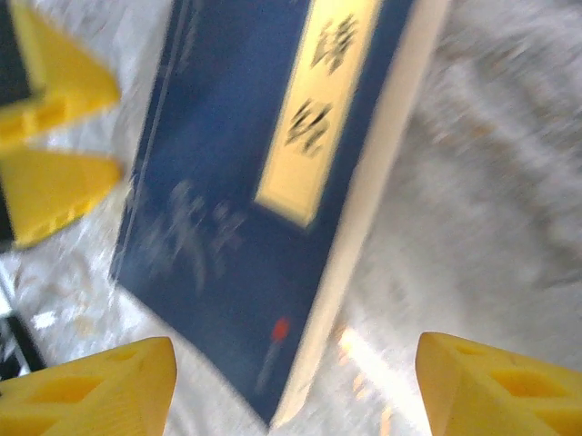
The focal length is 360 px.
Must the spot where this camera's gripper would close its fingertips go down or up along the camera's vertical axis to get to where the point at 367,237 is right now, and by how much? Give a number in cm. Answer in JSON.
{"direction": "up", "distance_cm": 2.8}

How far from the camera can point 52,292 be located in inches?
9.96

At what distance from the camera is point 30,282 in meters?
0.27

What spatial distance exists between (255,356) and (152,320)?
0.284 ft

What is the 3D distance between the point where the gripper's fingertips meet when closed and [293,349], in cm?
3.8

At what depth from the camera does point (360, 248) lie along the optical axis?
133mm

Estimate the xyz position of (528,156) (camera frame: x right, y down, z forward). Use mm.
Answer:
(73, -19, 108)

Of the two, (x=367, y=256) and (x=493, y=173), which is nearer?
(x=493, y=173)

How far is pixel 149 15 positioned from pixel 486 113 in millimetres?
185

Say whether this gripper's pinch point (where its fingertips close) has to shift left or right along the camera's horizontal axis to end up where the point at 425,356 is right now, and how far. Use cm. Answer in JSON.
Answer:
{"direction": "right", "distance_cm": 3.2}

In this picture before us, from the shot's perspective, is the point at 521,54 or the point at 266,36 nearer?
the point at 521,54

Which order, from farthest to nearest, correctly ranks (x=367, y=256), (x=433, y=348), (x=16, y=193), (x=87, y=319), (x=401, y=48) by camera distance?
(x=87, y=319) → (x=16, y=193) → (x=367, y=256) → (x=401, y=48) → (x=433, y=348)

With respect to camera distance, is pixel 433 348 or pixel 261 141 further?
pixel 261 141

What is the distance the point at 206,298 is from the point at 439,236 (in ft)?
0.33

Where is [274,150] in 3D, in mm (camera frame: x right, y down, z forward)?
(-7, -26, 138)

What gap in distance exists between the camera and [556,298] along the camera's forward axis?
104 millimetres

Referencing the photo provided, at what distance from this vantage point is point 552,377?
0.221 feet

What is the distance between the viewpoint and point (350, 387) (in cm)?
13.7

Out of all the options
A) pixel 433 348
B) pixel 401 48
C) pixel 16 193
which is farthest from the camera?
pixel 16 193

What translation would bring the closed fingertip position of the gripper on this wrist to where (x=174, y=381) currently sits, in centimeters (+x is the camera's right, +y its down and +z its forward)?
(-3.3, 0.9, 0.2)

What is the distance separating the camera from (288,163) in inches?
5.21

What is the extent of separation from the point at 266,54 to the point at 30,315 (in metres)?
0.27

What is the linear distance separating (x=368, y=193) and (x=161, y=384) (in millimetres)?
85

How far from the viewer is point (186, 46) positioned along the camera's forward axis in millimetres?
169

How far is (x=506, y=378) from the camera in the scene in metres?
0.07

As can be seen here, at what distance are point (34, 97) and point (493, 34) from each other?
0.14 meters

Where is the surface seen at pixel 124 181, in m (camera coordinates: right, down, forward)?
(-0.100, -0.022, 0.210)
